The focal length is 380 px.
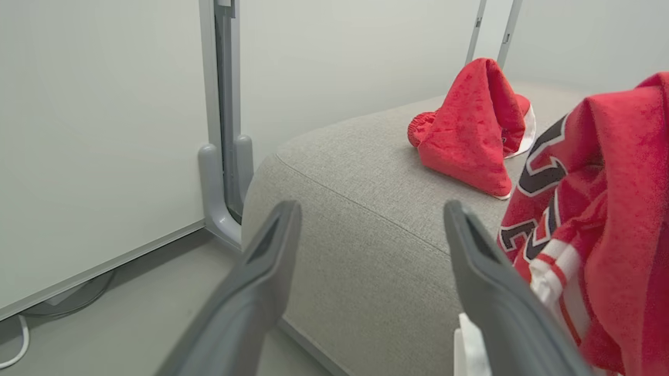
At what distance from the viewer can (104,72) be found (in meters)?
0.570

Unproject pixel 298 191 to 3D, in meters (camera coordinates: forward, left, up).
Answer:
(0.470, 0.042, -0.005)

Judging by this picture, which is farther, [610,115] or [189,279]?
[189,279]

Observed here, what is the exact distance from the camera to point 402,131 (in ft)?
1.784

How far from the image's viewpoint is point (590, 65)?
1.104m

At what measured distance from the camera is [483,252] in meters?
0.077

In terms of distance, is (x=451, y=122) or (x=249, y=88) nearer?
(x=451, y=122)

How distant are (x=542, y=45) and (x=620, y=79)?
27.2cm

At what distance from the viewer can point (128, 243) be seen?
0.705 meters

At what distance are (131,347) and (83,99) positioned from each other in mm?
383

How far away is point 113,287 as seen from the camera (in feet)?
2.439

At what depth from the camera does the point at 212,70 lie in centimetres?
69.1

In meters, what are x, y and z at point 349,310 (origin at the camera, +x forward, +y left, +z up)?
(0.428, -0.018, -0.139)

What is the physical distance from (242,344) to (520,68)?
1461mm

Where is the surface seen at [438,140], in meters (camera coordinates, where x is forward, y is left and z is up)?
(0.407, -0.116, 0.053)

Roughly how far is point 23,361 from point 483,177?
710mm

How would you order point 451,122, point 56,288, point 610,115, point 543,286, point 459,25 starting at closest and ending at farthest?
point 610,115, point 543,286, point 451,122, point 56,288, point 459,25

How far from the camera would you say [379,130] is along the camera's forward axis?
1.810ft

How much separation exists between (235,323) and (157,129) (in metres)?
0.663

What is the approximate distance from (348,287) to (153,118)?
44.5 cm

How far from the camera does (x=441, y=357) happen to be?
34.8 centimetres

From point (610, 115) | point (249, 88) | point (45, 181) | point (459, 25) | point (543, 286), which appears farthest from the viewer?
point (459, 25)

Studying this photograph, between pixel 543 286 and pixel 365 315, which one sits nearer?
pixel 543 286
